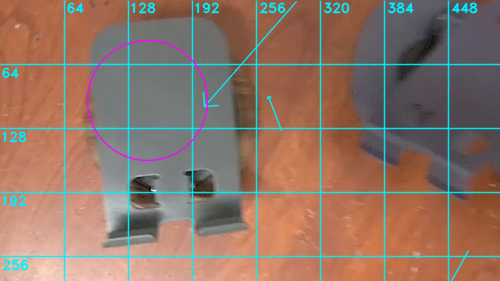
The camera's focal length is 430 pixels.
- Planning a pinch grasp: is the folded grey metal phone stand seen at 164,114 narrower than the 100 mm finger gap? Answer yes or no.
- yes
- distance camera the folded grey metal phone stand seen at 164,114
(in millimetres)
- 209 mm
